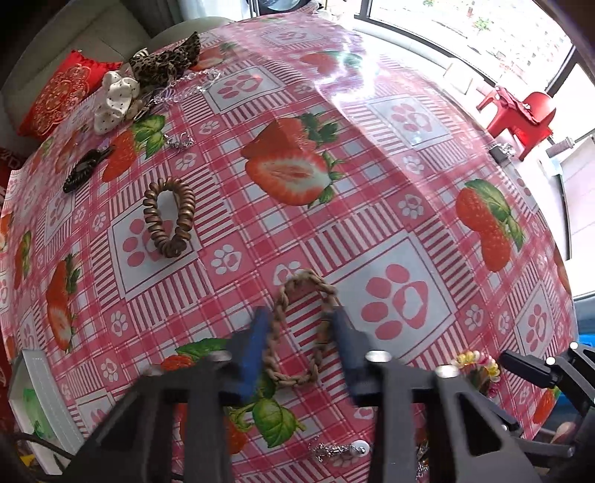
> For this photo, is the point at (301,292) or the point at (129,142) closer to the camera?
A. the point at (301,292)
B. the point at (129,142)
A.
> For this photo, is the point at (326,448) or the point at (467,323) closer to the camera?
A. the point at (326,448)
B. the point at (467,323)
A.
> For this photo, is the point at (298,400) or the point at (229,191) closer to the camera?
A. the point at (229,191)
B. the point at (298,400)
B.
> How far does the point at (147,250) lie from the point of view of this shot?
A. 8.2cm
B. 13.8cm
B.
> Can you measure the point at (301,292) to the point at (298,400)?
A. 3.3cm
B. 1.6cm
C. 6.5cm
C.
